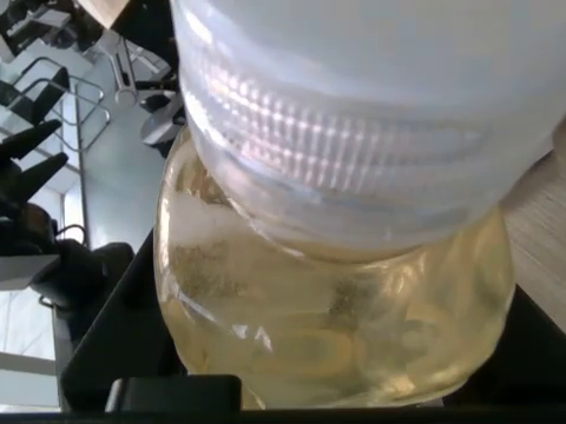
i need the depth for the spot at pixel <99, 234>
239.9 centimeters
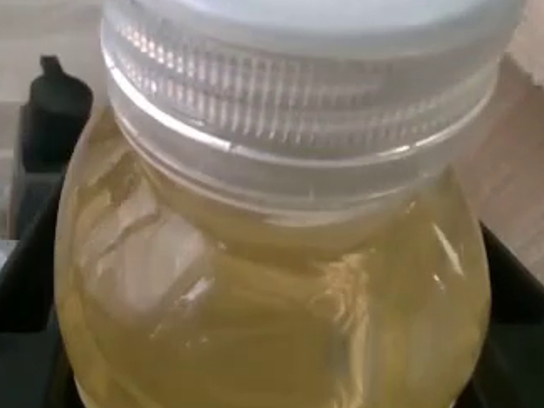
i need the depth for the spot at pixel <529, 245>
37.3 centimeters
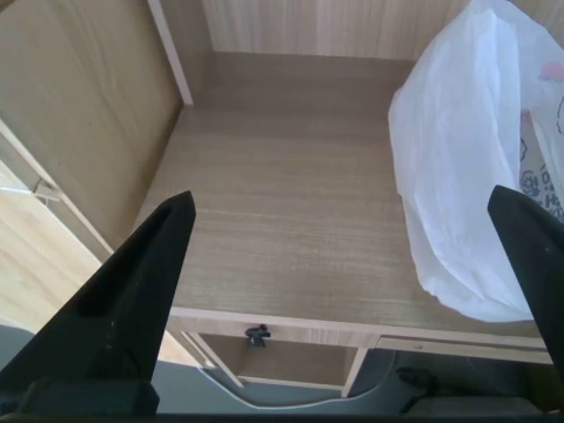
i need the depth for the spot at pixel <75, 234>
46.0 centimeters
